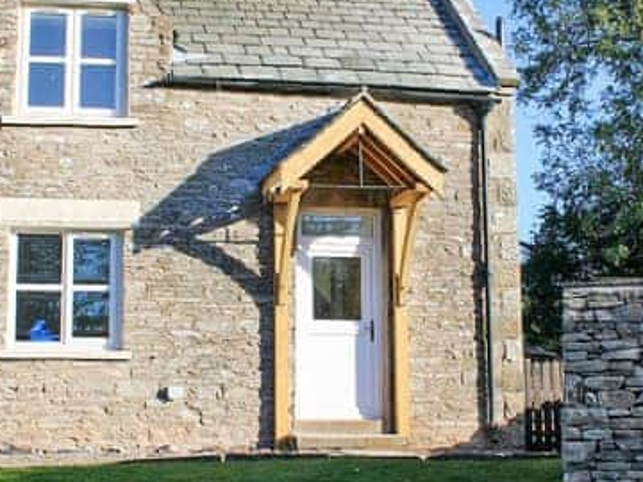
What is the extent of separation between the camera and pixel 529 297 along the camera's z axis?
22.4 meters

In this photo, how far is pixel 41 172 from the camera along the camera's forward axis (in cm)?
1315

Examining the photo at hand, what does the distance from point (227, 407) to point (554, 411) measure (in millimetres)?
4588

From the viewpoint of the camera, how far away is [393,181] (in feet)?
43.5

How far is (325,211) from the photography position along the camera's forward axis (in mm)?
13828

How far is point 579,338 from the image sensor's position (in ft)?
27.2

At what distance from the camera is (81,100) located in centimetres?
1363

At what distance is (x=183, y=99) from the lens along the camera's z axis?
13.6 meters

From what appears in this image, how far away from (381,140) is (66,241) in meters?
4.29

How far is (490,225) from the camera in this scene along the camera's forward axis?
46.3 ft

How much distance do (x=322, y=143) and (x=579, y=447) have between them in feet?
18.3

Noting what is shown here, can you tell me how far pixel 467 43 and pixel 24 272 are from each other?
715 centimetres

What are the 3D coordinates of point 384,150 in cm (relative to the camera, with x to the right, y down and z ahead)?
(78, -112, 1270)

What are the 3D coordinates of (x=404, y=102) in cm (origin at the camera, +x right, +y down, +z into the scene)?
(115, -192, 1423)

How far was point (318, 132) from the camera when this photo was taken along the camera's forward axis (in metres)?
12.6

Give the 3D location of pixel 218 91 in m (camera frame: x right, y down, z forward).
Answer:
(-1.39, -2.02, 13.74)

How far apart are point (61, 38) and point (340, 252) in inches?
189

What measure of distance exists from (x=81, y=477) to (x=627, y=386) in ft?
17.4
